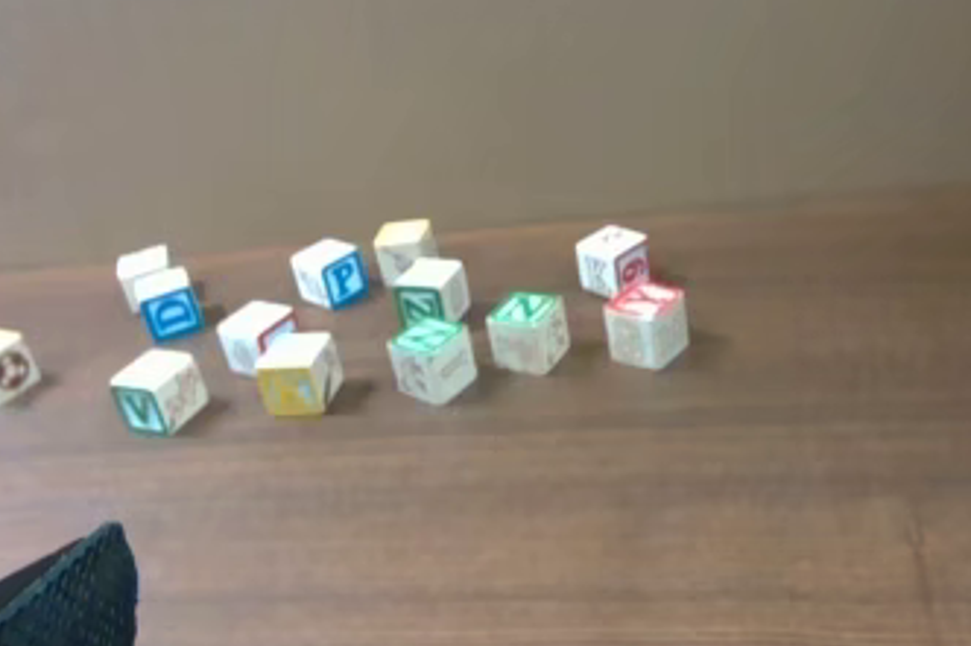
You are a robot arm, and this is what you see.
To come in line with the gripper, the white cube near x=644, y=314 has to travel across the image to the left.
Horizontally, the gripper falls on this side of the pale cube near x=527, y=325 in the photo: right
